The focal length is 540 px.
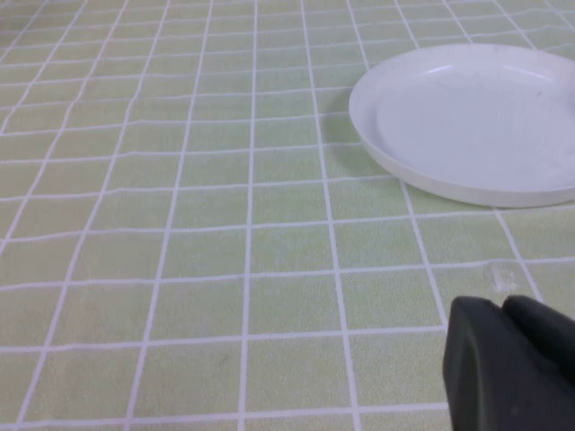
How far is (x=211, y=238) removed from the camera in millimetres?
318

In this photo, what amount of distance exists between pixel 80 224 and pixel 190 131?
114mm

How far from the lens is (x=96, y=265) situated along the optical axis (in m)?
0.306

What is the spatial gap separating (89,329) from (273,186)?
143 millimetres

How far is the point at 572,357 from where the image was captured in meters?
0.083

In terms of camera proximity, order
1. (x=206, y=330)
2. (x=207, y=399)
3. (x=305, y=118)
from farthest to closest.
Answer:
(x=305, y=118)
(x=206, y=330)
(x=207, y=399)

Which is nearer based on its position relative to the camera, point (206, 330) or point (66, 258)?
point (206, 330)

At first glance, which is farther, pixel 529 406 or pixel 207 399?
pixel 207 399

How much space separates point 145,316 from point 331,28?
0.368 meters

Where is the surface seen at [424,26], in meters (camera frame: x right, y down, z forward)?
(0.133, -0.192, 0.523)

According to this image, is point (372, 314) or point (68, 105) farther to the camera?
point (68, 105)

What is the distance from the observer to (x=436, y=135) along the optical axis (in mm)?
380

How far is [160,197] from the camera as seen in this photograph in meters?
0.349

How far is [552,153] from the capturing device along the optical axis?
35.6 centimetres

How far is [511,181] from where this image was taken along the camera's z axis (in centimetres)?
33.8

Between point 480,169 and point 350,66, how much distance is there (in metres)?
0.172

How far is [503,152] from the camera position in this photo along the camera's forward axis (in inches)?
14.21

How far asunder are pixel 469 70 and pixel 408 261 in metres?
0.217

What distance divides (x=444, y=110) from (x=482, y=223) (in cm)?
12.1

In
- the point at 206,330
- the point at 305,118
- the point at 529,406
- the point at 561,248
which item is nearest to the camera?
the point at 529,406

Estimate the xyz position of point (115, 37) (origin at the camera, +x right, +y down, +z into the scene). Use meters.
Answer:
(-0.166, -0.187, 0.540)

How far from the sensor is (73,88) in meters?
0.463

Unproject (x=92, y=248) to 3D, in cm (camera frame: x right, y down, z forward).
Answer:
(-11.1, 1.2, 31.6)
